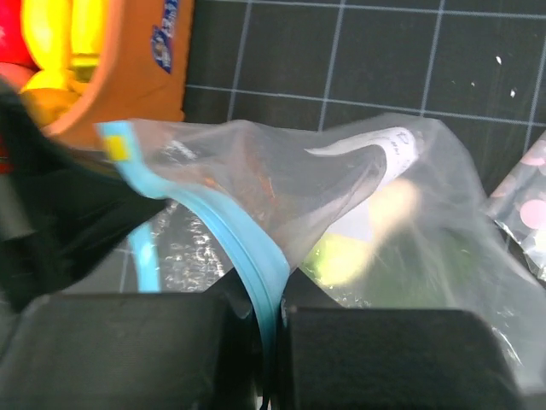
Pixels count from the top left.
Question: What distance separates the surface at column 329, row 235 from the camera? (Unit: inches) Roughly is fine. Answer in a sentence.
Answer: I'd say 14 inches.

Question: quick q: the surface at column 212, row 119 under 20 inches from the cam? Yes or no?
Answer: Yes

Question: Camera-to-surface at column 501, row 244 range? (Unit: inches) Roughly is fine. Tell me briefly.
Answer: Roughly 13 inches.

